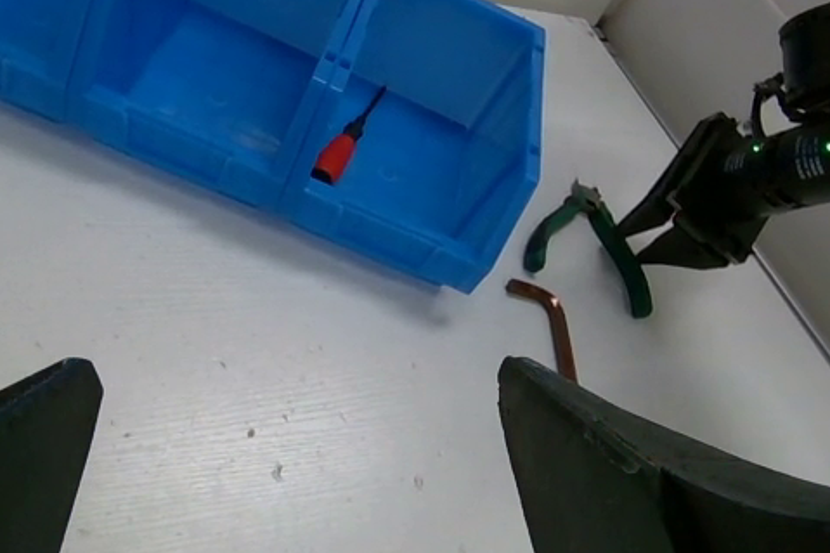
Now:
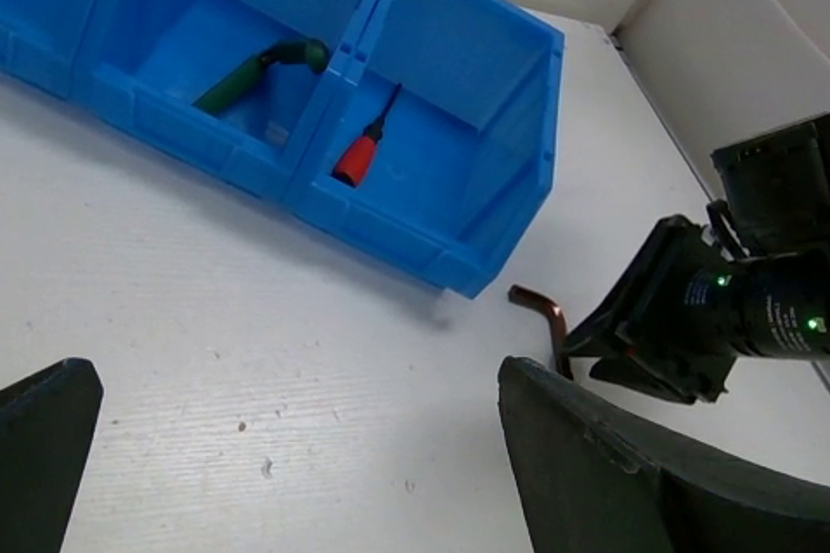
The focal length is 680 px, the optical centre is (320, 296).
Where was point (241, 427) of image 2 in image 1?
[250, 433]
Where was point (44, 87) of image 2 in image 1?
[39, 113]
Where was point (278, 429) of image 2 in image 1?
[286, 433]
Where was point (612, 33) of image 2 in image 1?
[596, 25]
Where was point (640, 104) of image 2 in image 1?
[626, 93]
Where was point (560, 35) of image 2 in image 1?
[541, 31]
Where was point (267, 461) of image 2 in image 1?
[278, 465]
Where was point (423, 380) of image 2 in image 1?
[426, 377]
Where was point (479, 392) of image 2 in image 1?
[481, 388]
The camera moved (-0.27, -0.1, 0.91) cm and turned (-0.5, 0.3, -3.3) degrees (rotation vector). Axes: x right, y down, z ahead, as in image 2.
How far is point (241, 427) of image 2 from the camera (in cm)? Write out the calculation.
Match in image 1: (250, 433)
Lens distortion: small
With the camera's turn undone = (250, 433) rotated by (0.5, -0.3, 3.3) degrees = (239, 423)
Disparity in y = 423 - 427 = -4 px, too small to triangulate
Depth by eye ≈ 38.9 cm
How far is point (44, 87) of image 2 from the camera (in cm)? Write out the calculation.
Match in image 1: (39, 113)
Lens distortion: small
With the camera's turn undone = (39, 113) rotated by (0.5, -0.3, 3.3) degrees = (45, 90)
Disparity in y = 90 - 87 = 3 px, too small to triangulate
Depth by eye ≈ 44.5 cm
